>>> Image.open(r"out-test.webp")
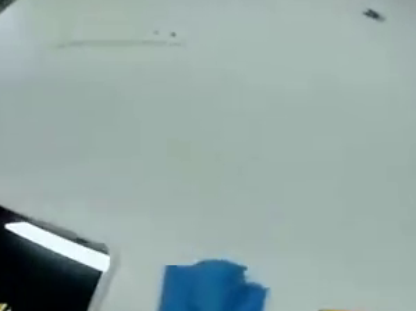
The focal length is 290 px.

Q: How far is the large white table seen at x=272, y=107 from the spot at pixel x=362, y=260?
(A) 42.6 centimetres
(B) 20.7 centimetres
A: B
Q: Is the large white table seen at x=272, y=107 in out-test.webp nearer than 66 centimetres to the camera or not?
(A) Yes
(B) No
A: A
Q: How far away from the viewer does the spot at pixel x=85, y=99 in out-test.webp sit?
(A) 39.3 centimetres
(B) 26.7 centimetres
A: A
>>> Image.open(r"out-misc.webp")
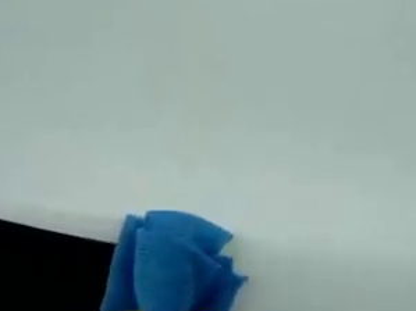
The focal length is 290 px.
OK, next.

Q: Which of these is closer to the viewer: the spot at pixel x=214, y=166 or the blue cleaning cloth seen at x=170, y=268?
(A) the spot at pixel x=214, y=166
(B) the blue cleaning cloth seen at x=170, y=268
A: B
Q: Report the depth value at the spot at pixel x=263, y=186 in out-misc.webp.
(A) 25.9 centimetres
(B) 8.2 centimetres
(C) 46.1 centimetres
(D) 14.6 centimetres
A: D
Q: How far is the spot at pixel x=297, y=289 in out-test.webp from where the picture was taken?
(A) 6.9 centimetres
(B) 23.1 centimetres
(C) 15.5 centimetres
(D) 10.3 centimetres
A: B
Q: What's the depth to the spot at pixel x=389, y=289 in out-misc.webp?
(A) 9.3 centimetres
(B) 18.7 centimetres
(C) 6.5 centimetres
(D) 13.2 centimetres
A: D
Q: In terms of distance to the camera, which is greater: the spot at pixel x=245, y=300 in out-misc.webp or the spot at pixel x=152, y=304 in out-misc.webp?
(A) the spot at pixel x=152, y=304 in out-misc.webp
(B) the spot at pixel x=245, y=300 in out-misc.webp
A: B
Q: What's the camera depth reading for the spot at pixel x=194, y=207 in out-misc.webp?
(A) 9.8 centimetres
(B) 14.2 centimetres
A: B
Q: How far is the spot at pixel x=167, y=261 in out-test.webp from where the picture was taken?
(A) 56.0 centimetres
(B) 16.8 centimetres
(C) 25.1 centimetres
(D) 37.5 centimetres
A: C
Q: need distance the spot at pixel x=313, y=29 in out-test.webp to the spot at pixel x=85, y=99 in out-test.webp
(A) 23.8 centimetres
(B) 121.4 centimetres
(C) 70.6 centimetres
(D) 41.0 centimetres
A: D
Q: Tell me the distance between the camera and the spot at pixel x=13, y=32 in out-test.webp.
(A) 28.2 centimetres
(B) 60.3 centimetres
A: B
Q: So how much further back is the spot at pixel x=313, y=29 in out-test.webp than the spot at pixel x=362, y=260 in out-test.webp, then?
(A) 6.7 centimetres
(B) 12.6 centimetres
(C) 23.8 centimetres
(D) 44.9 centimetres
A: C
